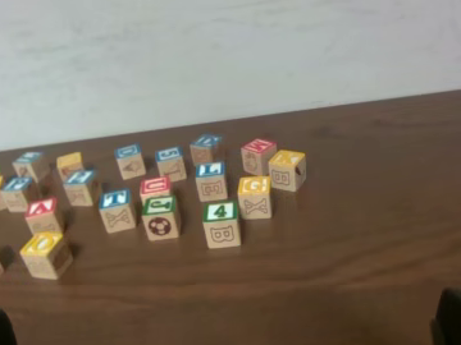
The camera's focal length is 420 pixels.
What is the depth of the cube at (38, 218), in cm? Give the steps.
Real size: about 3.5 cm
Edge pixels: (26, 222), (60, 213)
Apparent size = sqrt((60 - 26)^2 + (222 - 213)^2) = 35 px
Depth = focal length * real size / apparent size = 420 * 3.5 / 35 = 42.0 cm
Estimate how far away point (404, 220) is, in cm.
37.0
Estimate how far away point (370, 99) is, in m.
0.60
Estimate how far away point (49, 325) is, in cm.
32.9
